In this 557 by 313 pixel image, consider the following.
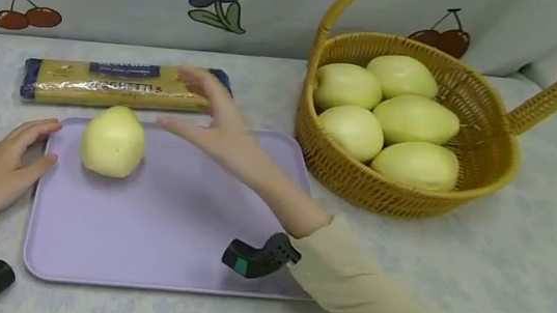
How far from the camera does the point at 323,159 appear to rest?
592mm

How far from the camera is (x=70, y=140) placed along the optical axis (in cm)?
54.6

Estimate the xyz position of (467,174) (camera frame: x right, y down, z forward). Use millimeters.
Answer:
(208, 16, 676)

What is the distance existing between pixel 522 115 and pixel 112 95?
453mm

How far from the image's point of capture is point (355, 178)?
22.22 inches

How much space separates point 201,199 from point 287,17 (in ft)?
1.07

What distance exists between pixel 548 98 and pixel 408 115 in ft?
0.41

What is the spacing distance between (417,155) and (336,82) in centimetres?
12.6

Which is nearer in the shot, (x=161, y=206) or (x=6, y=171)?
(x=6, y=171)

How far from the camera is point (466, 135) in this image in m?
0.70

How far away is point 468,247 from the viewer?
625 millimetres

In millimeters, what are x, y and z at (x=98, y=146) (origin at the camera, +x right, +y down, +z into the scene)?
(-180, -7, 486)

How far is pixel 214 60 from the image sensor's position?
0.69 m

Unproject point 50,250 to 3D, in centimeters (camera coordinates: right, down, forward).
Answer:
(-21.9, 10.8, 46.7)

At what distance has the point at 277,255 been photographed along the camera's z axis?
465 mm

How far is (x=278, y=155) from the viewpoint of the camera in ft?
2.01

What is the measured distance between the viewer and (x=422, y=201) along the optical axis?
561mm

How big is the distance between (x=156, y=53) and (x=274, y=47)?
0.18 metres

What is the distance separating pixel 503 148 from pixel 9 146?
537mm
